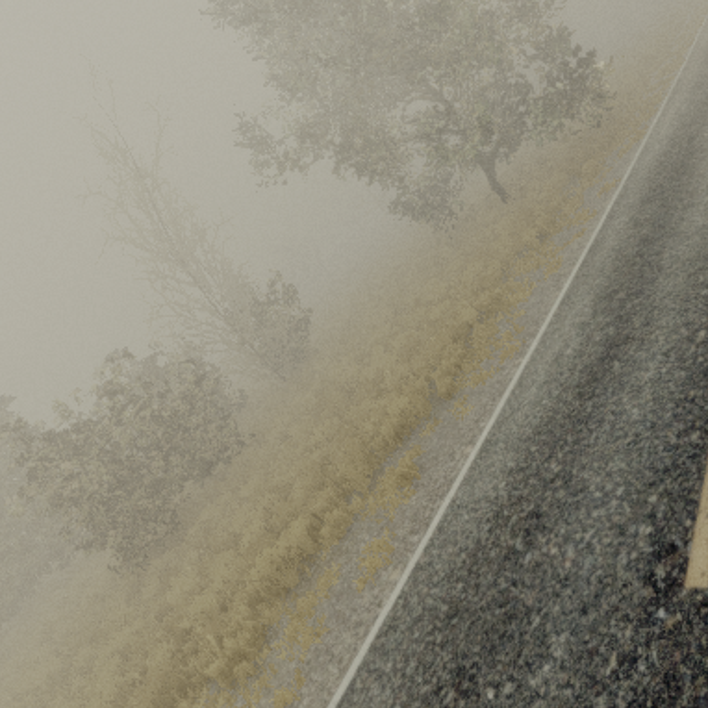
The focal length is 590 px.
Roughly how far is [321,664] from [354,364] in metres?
11.1

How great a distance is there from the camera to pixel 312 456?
1280 cm

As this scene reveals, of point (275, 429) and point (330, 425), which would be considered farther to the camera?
point (275, 429)

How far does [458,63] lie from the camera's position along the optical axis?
55.9 feet

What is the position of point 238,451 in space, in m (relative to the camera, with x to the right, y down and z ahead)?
(-3.39, 2.81, 19.37)

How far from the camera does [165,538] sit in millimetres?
17335

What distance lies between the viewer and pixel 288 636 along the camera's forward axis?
8.17 m

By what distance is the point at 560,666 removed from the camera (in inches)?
174

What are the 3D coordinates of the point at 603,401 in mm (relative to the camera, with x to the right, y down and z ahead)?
(2800, 515, 6486)

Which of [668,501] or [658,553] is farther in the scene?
[668,501]

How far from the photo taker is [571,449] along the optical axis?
6278 mm

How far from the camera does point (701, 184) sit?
908cm

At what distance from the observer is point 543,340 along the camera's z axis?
9206 mm

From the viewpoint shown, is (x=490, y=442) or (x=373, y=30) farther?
(x=373, y=30)

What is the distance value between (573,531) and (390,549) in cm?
317

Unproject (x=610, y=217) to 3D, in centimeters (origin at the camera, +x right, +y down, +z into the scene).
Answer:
(533, -281, 1147)

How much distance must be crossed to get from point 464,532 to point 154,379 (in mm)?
18415

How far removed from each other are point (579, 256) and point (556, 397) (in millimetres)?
5180

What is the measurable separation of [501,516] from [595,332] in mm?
3065

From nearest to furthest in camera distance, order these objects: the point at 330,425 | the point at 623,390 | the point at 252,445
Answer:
the point at 623,390 → the point at 330,425 → the point at 252,445

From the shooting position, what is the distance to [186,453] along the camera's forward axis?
17.8 m

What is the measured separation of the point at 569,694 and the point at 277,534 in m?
7.75

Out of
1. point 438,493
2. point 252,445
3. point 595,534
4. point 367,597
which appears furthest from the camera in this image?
point 252,445
